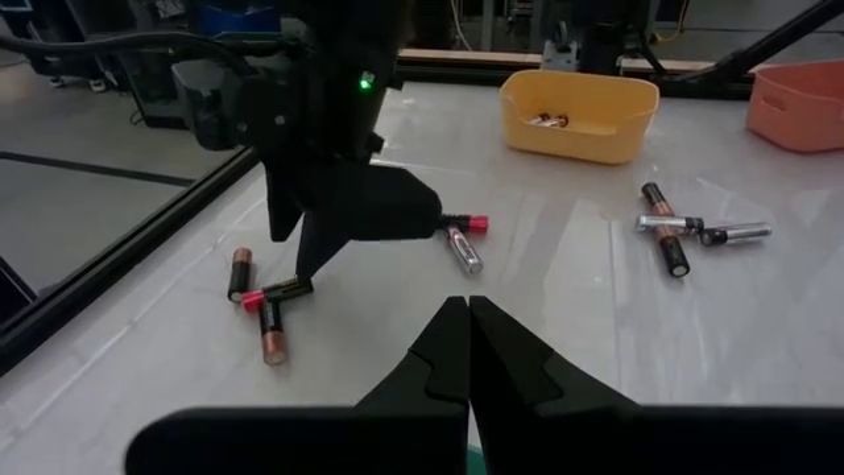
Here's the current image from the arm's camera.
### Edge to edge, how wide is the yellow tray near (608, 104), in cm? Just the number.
14

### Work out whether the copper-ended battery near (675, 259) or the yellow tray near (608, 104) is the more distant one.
yellow tray

